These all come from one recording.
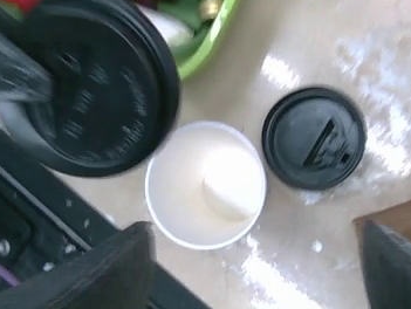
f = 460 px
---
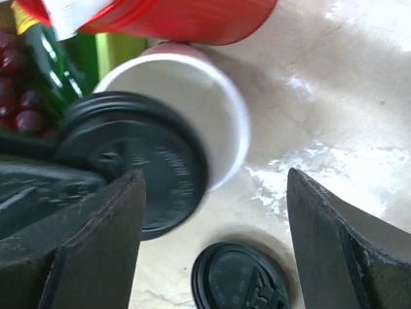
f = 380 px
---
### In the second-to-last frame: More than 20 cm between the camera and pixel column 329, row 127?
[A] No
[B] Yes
[B]

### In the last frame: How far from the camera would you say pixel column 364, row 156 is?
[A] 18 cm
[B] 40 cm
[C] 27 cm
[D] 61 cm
[C]

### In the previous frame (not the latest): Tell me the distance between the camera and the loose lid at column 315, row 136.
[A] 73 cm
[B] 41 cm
[B]

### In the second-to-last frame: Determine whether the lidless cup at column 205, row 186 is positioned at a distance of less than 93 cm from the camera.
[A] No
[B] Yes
[B]

